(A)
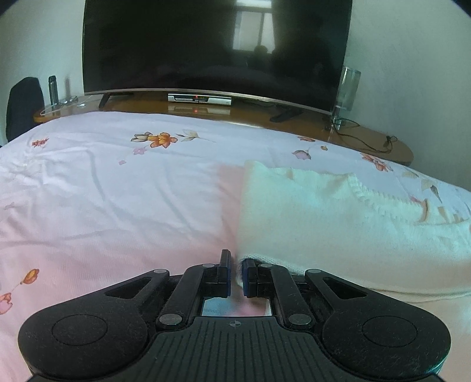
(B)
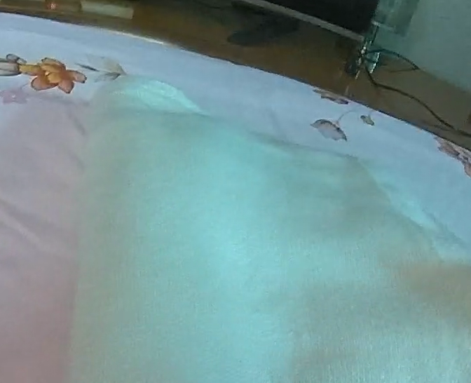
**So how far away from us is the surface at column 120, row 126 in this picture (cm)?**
Around 22.5 cm.

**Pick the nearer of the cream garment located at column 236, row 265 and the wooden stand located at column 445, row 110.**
The cream garment.

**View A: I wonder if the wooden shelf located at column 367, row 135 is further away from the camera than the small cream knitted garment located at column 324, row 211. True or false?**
True.

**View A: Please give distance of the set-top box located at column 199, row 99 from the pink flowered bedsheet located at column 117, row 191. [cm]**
Around 73.8 cm.

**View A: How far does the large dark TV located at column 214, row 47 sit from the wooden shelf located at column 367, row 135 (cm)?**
Around 73.2 cm.

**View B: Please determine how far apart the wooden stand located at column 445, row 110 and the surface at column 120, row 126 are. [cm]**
Around 87.6 cm.

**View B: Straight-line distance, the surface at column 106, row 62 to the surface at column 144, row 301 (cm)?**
Around 28.1 cm.

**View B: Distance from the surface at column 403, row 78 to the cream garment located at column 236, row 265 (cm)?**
Around 94.8 cm.

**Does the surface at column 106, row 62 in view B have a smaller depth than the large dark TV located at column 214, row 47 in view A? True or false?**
True.

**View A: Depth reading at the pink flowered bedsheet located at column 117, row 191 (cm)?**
Around 20.1 cm.

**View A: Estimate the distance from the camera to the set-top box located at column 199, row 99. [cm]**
Around 81.4 cm.

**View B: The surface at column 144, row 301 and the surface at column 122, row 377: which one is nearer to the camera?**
The surface at column 122, row 377.

